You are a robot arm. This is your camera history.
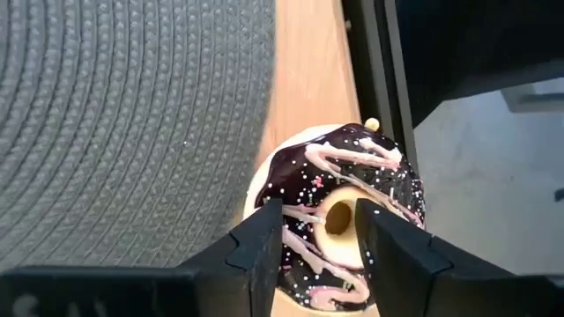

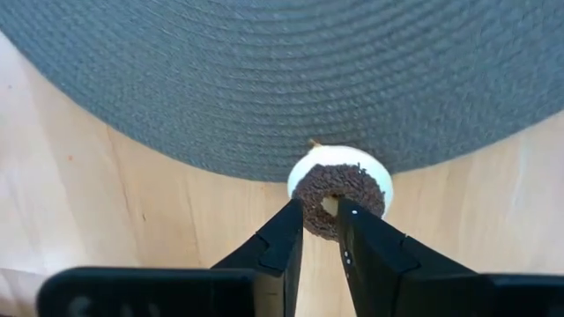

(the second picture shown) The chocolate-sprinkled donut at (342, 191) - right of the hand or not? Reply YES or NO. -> YES
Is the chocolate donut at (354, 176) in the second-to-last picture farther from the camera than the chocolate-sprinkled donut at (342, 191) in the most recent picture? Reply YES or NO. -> NO
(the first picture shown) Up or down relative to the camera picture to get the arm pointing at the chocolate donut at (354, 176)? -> up
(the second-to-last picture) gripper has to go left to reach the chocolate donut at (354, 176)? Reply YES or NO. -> NO
